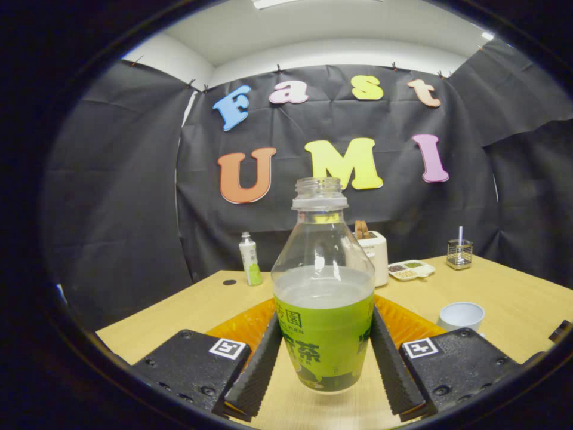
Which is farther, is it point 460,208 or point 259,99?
point 259,99

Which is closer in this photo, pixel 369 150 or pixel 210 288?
pixel 210 288

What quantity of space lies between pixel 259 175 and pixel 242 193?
13.1 centimetres

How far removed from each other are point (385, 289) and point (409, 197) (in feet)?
1.746

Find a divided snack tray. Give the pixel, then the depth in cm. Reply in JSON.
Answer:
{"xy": [412, 269], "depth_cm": 50.9}

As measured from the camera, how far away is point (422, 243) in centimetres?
70.9

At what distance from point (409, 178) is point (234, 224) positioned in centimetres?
86.8

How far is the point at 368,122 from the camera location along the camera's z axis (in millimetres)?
822

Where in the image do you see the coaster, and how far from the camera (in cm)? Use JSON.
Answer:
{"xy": [229, 283], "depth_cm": 65.7}

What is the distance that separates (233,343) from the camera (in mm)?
71

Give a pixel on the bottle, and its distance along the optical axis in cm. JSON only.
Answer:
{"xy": [323, 286], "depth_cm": 8.9}

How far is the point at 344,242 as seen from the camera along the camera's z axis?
101mm

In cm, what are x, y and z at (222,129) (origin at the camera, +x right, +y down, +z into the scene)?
(-40.9, -57.0, 98.9)

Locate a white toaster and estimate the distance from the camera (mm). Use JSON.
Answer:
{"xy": [374, 254], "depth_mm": 456}

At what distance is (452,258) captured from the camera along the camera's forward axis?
1.478 feet

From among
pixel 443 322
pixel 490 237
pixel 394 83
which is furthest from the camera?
pixel 394 83

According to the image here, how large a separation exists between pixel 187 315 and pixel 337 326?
0.485 meters

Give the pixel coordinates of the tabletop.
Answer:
(514,305)

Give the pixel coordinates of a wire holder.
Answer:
[459, 252]

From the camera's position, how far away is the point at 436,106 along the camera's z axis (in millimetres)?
714

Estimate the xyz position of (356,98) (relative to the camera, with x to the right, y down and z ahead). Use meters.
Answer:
(0.349, -0.765, 0.844)

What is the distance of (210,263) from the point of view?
0.941 meters

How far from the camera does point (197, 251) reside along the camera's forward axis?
3.098 feet
